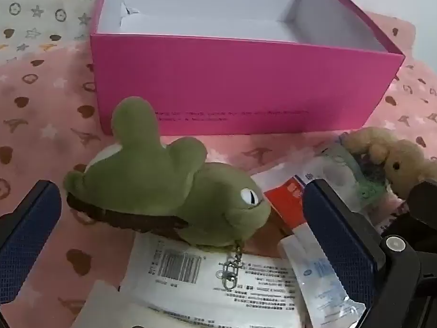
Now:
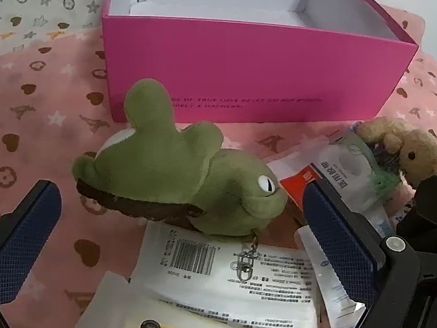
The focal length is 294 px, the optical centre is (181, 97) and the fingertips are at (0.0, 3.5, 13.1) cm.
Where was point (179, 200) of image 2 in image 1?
[164, 213]
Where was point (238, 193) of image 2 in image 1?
[222, 205]
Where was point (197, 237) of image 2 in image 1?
[183, 247]
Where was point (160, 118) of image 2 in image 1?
[145, 135]
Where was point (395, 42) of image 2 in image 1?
[382, 54]
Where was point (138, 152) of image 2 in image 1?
[124, 167]
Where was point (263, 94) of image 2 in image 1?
[249, 107]
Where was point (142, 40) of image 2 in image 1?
[130, 56]
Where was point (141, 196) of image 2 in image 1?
[128, 209]
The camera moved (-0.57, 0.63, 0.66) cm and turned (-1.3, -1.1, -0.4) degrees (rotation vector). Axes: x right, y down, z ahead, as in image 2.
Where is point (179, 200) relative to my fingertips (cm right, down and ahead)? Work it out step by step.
Same point in image 1: (164, 213)
Lens distortion: small
Corrected for the turn = (164, 213) rotated by (1.3, 1.1, 0.4) degrees = (169, 205)
Disparity in x = 169 - 179 = -10 px
Pixels from centre = 169 - 181 = -12 px
Depth = (focal length * move right - pixels from centre * move ahead) / disparity = (294 * (-0.57) - (-12) * 0.66) / (-10) = (-167.58 - (-7.92)) / (-10) = -159.66 / (-10) = 16.0 cm
Right of the camera ~ -0.1 cm
Down from the camera ~ 5.8 cm
From the fingertips = (right, down, depth) - fingertips = (-0.1, 5.8, 16.0) - (0.0, 3.5, 13.1) = (-0.1, 2.3, 2.9) cm
Between the fingers? no
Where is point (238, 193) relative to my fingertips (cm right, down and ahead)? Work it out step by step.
Same point in image 1: (222, 205)
Lens distortion: too large to triangulate
Depth by eye ~ 15.6 cm
Right of the camera ~ 3.2 cm
Down from the camera ~ 5.3 cm
From the fingertips = (right, down, depth) - fingertips = (3.2, 5.3, 15.6) - (0.0, 3.5, 13.1) = (3.2, 1.8, 2.5) cm
Between the fingers? no
